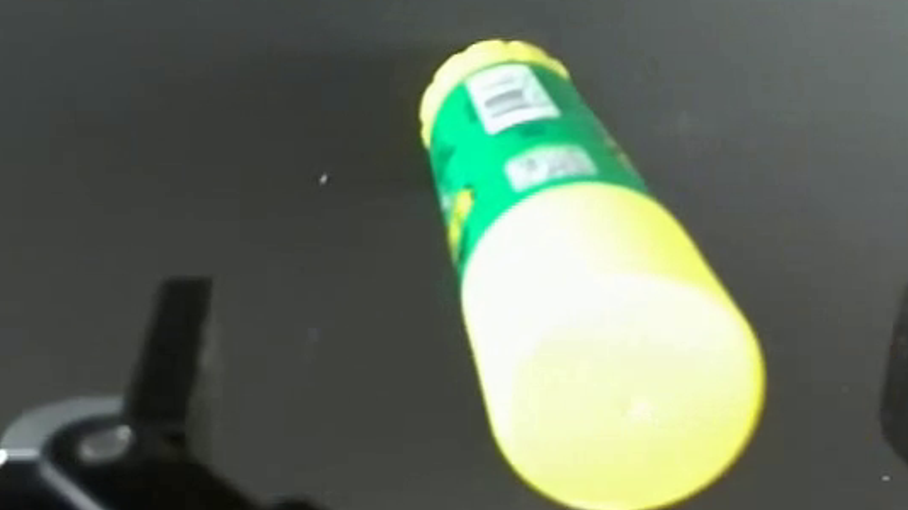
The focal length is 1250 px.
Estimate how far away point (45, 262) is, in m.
0.260
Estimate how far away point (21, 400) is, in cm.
27.0
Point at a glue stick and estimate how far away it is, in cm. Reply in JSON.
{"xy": [604, 325], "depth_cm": 14.0}
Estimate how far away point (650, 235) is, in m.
0.153
